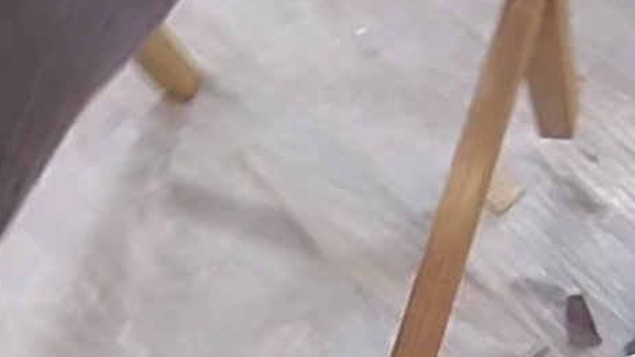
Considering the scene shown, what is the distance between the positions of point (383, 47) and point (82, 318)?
37.1 centimetres

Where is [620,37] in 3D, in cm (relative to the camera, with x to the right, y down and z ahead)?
(29.1, -13.5, 89.9)

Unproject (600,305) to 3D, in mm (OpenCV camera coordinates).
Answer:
(246, 111, 810)

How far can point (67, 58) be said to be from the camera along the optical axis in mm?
153

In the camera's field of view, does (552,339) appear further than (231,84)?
No

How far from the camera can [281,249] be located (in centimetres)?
84.3

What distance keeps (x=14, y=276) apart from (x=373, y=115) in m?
0.348

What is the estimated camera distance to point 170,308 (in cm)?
82.5

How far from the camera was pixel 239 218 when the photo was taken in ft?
2.805

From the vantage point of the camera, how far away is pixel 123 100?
0.885 metres

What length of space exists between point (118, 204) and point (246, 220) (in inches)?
4.56

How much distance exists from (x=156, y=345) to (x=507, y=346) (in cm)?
29.9

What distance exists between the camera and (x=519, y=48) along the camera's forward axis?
1.860ft

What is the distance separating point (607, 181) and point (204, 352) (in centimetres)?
39.0

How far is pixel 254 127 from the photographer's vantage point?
89.1 centimetres

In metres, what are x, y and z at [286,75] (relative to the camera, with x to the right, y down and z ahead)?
(-0.029, -0.097, 0.910)

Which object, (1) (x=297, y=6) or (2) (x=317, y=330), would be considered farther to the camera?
(1) (x=297, y=6)

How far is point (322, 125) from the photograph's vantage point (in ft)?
2.922

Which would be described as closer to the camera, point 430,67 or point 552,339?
point 552,339

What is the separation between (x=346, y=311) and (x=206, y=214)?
153 millimetres

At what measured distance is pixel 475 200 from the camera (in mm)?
528
